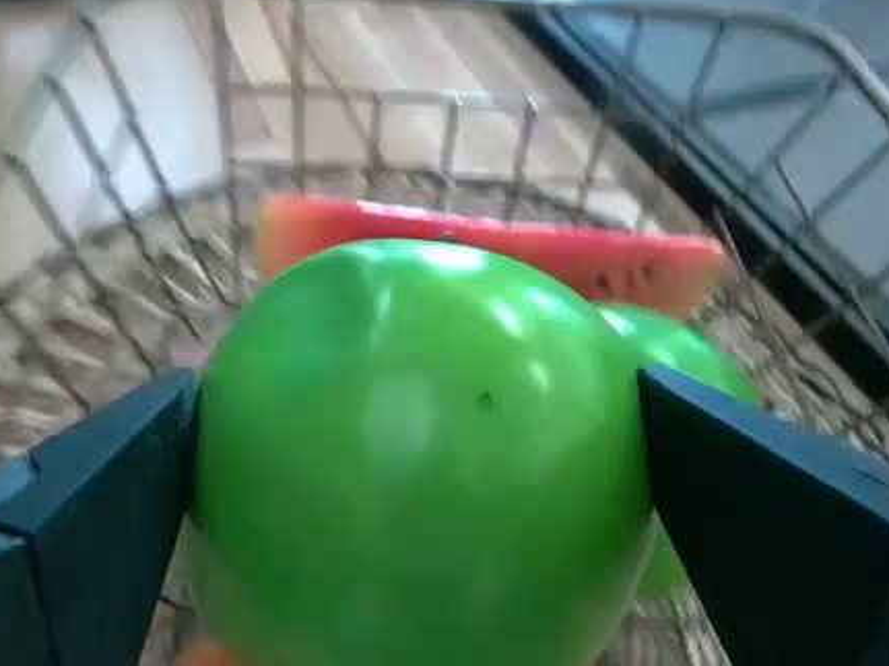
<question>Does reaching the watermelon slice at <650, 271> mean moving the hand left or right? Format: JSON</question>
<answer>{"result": "right"}</answer>
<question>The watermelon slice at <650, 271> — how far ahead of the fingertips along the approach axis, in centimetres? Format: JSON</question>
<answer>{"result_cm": 8.2}</answer>
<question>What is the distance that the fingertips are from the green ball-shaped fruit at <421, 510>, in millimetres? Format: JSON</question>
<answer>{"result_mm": 30}</answer>
